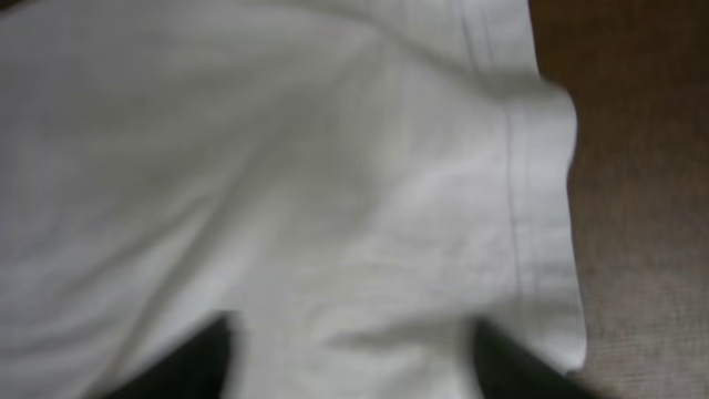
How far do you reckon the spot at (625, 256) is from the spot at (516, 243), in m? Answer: About 0.037 meters.
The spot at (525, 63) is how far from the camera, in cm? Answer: About 12.0 centimeters.
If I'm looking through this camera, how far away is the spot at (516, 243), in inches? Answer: The spot at (516, 243) sits about 5.2 inches away.
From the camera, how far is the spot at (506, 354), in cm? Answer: Roughly 6.9 centimeters from the viewpoint.
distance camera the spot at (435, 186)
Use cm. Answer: Looks like 13.5 centimeters.
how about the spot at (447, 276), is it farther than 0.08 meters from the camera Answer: yes
